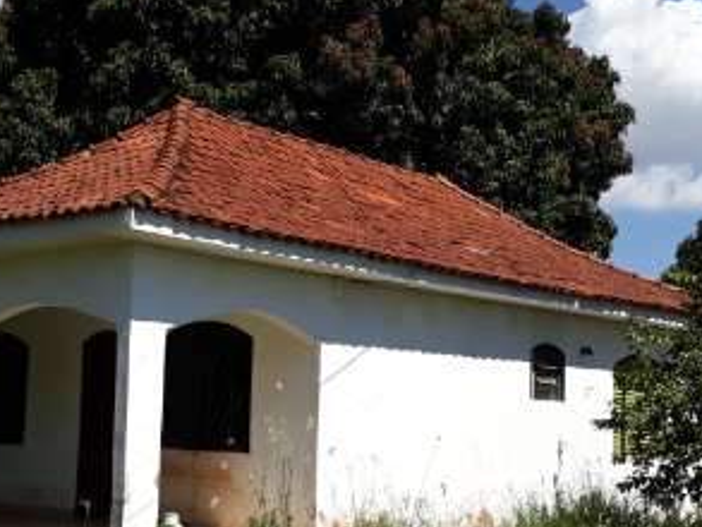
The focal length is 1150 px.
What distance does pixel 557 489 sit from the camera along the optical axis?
12403 mm

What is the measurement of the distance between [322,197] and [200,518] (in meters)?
3.48

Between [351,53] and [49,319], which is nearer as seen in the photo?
[49,319]

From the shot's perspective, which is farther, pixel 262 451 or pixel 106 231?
pixel 262 451

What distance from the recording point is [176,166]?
10232 mm

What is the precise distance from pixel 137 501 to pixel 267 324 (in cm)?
240

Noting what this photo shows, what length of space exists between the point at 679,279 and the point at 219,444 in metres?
4.68

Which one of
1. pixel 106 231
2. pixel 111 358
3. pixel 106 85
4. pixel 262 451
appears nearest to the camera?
pixel 106 231

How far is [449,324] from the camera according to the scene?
458 inches

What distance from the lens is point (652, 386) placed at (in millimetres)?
9142

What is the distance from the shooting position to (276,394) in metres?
10.6

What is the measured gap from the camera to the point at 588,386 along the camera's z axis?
13315 mm

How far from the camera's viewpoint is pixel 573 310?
12523 mm

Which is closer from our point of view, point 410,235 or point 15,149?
point 410,235

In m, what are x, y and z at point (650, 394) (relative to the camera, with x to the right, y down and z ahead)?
(2.36, 1.03, 9.12)

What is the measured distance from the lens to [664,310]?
13477mm

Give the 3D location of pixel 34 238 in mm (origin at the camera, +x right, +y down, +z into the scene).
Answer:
(-2527, -201, 9092)

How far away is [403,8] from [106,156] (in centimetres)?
960

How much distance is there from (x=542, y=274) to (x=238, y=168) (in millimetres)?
3706

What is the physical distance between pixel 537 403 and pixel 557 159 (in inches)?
341

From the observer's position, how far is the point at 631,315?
42.7 ft

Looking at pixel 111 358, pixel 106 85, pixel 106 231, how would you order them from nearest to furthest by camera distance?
pixel 106 231
pixel 111 358
pixel 106 85

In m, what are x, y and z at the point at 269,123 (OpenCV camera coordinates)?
(-1.37, -2.33, 19.23)
